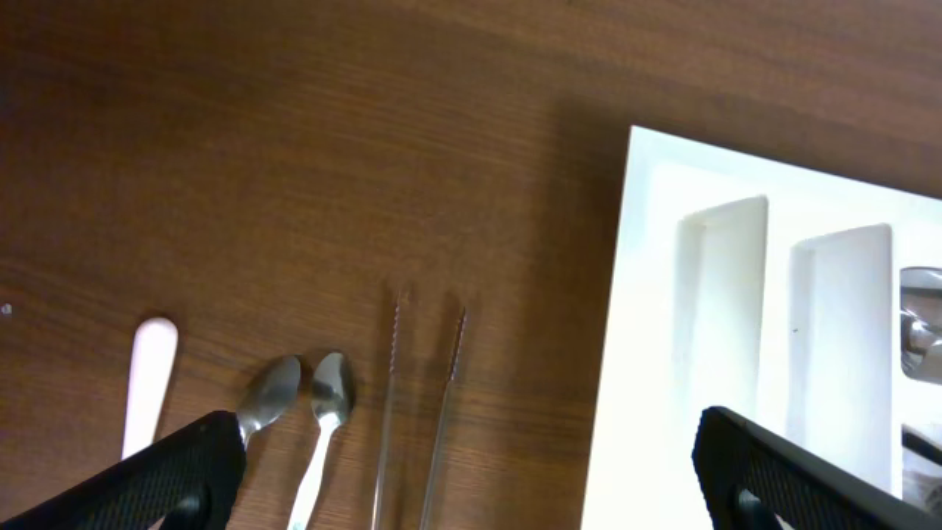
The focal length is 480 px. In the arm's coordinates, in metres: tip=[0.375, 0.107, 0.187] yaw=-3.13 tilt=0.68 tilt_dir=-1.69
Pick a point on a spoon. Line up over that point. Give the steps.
Spoon: at (267, 402)
Where the gripper would land: (435, 393)
Gap right in the image: about -0.093 m
Gap up in the image: about -0.006 m
Image right, in the arm's axes = (cos(yaw), sin(yaw)) = (cos(-3.13), sin(-3.13)) = (-1.000, -0.012)
Image up, in the arm's axes = (-sin(yaw), cos(yaw)) = (0.012, -1.000)
Move = gap right * image right + gap up * image up = -0.093 * (-1.000, -0.012) + (-0.006) * (0.012, -1.000) = (0.093, 0.007) m
New position = tip + move = (0.375, 0.107) + (0.093, 0.007) = (0.468, 0.114) m
Distance to move = sqrt(0.093^2 + 0.007^2) = 0.093 m
Lined up before the move (within 0.02 m)? 0.093 >= 0.02, so no
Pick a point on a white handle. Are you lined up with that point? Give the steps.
White handle: at (309, 488)
Where the gripper would land: (435, 393)
Gap right in the image: about -0.070 m
Gap up in the image: about -0.053 m
Image right, in the arm's axes = (cos(yaw), sin(yaw)) = (cos(-3.13), sin(-3.13)) = (-1.000, -0.012)
Image up, in the arm's axes = (-sin(yaw), cos(yaw)) = (0.012, -1.000)
Move = gap right * image right + gap up * image up = -0.070 * (-1.000, -0.012) + (-0.053) * (0.012, -1.000) = (0.069, 0.054) m
New position = tip + move = (0.375, 0.107) + (0.069, 0.054) = (0.444, 0.161) m
Distance to move = sqrt(0.069^2 + 0.054^2) = 0.088 m
Lined up (within 0.02 m)? 0.088 >= 0.02, so no
